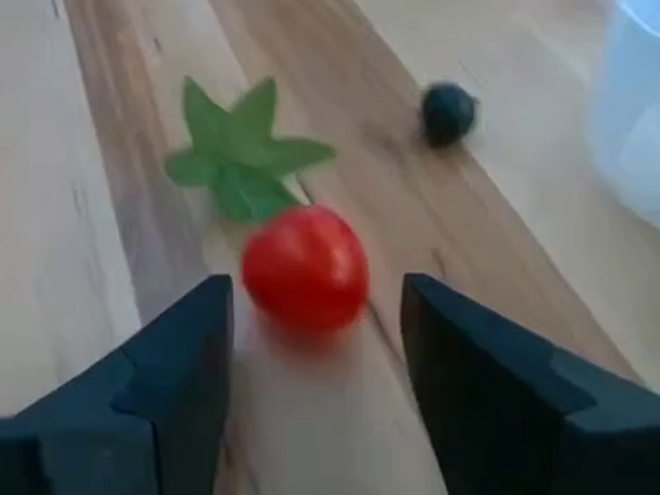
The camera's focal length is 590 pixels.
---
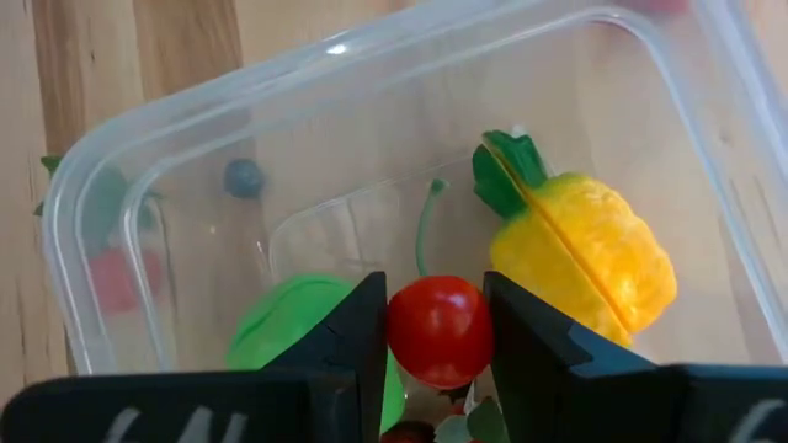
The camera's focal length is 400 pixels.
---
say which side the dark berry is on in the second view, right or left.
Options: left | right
left
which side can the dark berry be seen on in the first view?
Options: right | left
right
